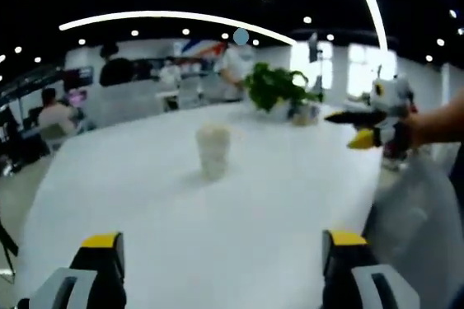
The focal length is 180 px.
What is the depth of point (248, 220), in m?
0.273
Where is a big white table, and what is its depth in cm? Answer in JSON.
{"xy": [184, 228], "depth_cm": 25.9}
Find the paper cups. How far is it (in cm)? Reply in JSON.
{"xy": [212, 152], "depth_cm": 35.1}
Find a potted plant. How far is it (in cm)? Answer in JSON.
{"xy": [278, 89], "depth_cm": 75.2}
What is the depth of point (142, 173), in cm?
41.6
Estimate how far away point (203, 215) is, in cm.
28.6
